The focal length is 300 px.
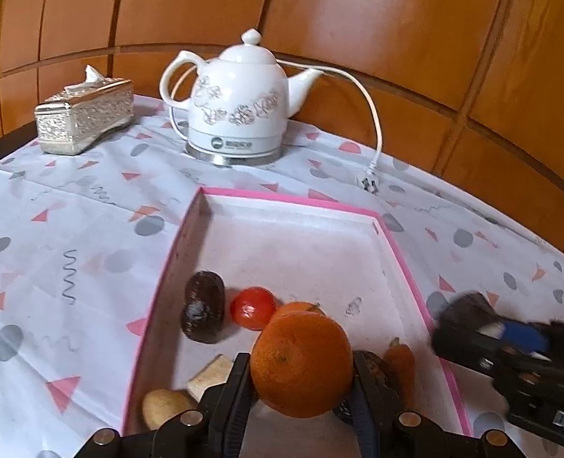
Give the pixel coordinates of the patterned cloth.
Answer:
(35, 259)

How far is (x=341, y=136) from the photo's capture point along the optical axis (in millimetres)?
523

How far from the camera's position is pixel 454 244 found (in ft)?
1.178

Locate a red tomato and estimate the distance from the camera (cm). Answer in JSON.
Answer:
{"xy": [252, 306], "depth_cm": 18.2}

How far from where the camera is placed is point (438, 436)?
5.6 centimetres

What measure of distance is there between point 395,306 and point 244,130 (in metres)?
0.289

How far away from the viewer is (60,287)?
7.41 inches

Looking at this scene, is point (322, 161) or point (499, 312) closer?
point (499, 312)

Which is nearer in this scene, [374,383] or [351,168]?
[374,383]

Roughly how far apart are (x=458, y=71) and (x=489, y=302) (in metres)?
0.381

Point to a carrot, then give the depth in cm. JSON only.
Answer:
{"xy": [401, 364], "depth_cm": 16.9}

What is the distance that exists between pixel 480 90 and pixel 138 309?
0.576m

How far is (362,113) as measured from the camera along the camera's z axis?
0.492m

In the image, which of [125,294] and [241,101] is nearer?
[125,294]

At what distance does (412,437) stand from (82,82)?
0.901 meters

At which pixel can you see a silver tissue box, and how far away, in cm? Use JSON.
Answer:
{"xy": [82, 113], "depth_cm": 37.6}

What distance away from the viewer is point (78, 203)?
287mm

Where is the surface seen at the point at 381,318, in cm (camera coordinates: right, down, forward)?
(7.9, 7.0, 22.1)

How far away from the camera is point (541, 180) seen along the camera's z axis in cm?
41.9

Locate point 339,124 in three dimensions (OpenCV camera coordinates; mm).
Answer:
(101, -192, 514)

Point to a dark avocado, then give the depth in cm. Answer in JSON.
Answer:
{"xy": [204, 305], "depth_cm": 15.9}

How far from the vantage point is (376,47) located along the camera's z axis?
423 mm

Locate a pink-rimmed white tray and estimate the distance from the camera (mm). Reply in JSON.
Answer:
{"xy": [301, 204], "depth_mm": 300}
